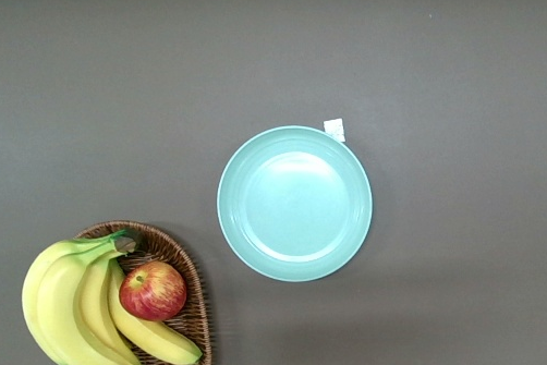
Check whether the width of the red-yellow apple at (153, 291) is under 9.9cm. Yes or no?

Yes

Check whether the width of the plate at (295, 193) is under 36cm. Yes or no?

Yes

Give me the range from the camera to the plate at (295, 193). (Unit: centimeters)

55.4cm or so.

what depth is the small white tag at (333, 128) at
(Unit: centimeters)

Roughly 54.9cm from the viewpoint.

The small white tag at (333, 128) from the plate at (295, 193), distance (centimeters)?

roughly 9.8cm

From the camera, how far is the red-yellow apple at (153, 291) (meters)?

Maybe 0.511m.

